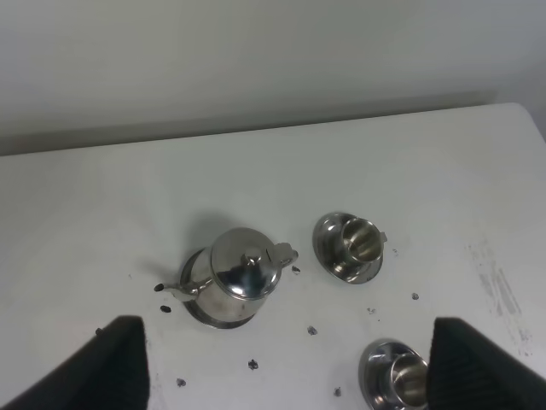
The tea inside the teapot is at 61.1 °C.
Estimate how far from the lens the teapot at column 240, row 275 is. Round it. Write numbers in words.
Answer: forty-seven centimetres
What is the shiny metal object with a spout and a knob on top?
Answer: A metal teapot
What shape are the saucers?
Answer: The saucers are round.
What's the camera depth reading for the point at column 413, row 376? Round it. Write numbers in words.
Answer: fifty-eight centimetres
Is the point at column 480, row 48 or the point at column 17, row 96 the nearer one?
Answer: the point at column 17, row 96
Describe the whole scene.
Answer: A shiny metal tea set sits on a white table, with a teapot and two cups on saucers. Small dark bits are scattered across the tabletop, and a plain grey surface is behind it. Dark gripper fingers show at the bottom edge of the view.
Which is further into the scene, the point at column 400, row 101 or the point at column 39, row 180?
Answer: the point at column 400, row 101
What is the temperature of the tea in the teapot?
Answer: The tea in the teapot is at 61.1 °C.
